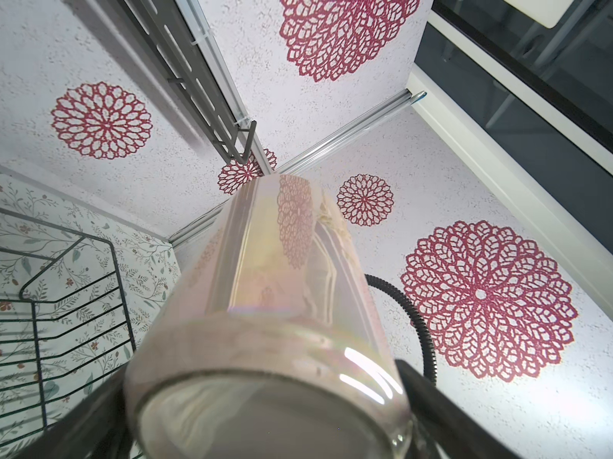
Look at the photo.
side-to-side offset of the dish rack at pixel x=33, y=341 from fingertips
left 324 mm
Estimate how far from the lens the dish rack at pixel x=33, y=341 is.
349 mm
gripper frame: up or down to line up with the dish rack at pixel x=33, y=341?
down
